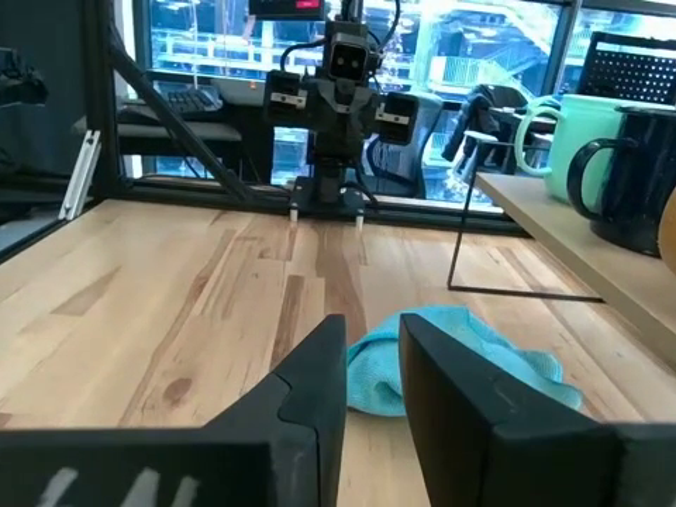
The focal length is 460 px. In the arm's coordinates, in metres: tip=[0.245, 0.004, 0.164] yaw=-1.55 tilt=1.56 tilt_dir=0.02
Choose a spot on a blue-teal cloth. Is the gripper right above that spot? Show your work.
Blue-teal cloth: pixel (534, 366)
Where the gripper would land: below the image
Error right in the image ≈ 0.178 m
Error up in the image ≈ 0.234 m
Image right, in the arm's axes = (cos(yaw), sin(yaw)) = (cos(-1.55), sin(-1.55)) = (0.021, -1.000)
Image up, in the arm's axes = (-sin(yaw), cos(yaw)) = (1.000, 0.021)
Move = error right × image right + error up × image up = 0.178 × (0.021, -1.000) + 0.234 × (1.000, 0.021) = (0.238, -0.173) m
New position = tip + move = (0.245, 0.004) + (0.238, -0.173) = (0.483, -0.169) m
Distance to move = √(0.238² + (-0.173)²) = 0.294 m
Lined up (within 0.02 m)? 0.294 ≥ 0.02, so no
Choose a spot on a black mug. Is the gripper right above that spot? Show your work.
Black mug: pixel (669, 140)
Where the gripper would land: below the image
Error right in the image ≈ 0.210 m
Error up in the image ≈ 0.216 m
Image right, in the arm's axes = (cos(yaw), sin(yaw)) = (cos(-1.55), sin(-1.55)) = (0.021, -1.000)
Image up, in the arm's axes = (-sin(yaw), cos(yaw)) = (1.000, 0.021)
Move = error right × image right + error up × image up = 0.210 × (0.021, -1.000) + 0.216 × (1.000, 0.021) = (0.220, -0.205) m
New position = tip + move = (0.245, 0.004) + (0.220, -0.205) = (0.465, -0.201) m
Distance to move = √(0.220² + (-0.205)²) = 0.301 m
Lined up (within 0.02 m)? 0.301 ≥ 0.02, so no
